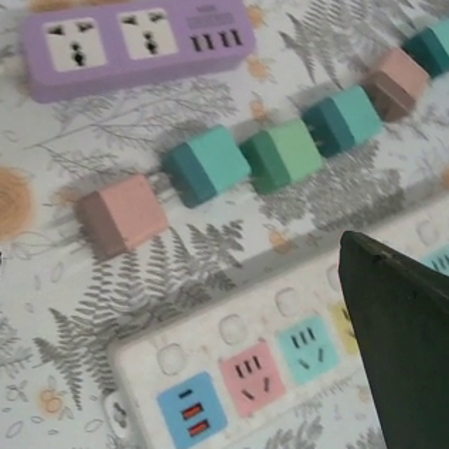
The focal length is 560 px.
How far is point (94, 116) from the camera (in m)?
0.374
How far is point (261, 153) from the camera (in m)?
0.375
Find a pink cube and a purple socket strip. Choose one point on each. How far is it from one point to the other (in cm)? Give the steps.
Pink cube: at (121, 216), depth ~ 33.5 cm
Purple socket strip: at (139, 43), depth ~ 36.3 cm
Difference in the image plane ~ 11.1 cm
Depth difference = 36.3 - 33.5 = 2.8 cm
Distance = sqrt(difference in the image plane**2 + depth difference**2) = sqrt(11.1**2 + 2.8**2) = 11.4 cm
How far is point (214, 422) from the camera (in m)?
0.319
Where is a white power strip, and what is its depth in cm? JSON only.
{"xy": [310, 354], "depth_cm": 34.6}
